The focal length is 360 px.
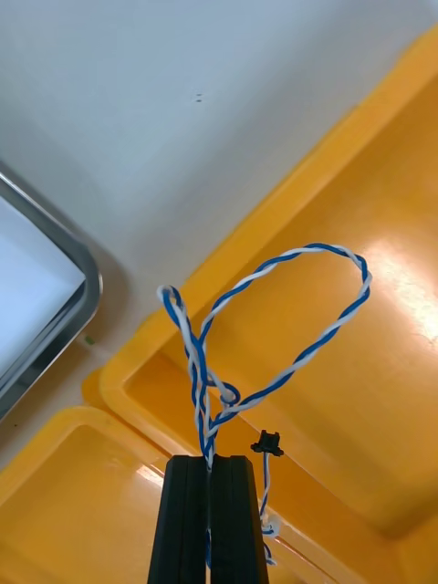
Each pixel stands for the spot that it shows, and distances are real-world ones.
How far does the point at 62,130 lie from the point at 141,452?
8.56 inches

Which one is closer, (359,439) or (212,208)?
(212,208)

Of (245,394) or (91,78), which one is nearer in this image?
(91,78)

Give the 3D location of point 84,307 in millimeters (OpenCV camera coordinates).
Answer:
(-85, 10, 242)

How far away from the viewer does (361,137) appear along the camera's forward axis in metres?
0.17

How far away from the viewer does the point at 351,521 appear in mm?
316

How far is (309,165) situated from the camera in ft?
0.58

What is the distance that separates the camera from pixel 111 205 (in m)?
0.25

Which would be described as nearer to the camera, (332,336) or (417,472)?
(332,336)

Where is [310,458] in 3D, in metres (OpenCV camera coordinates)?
(0.086, 0.145, 0.310)

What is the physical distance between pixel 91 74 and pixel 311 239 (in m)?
0.18

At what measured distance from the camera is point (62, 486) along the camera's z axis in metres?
0.33

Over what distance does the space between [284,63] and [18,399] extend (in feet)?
0.96

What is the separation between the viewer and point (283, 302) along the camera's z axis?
26.7cm

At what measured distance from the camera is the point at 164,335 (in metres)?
0.21

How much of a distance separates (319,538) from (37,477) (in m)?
0.25

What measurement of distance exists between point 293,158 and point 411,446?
257mm

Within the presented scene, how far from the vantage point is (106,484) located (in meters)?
0.32

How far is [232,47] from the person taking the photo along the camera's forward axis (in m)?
0.22

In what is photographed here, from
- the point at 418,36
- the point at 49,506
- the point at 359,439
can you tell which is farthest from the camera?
the point at 49,506

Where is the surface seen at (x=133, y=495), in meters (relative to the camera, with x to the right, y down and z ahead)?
(-0.071, 0.188, 0.328)

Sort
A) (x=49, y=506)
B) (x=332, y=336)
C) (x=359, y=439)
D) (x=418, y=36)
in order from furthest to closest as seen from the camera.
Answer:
(x=49, y=506) → (x=359, y=439) → (x=332, y=336) → (x=418, y=36)

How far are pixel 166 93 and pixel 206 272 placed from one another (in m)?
0.12
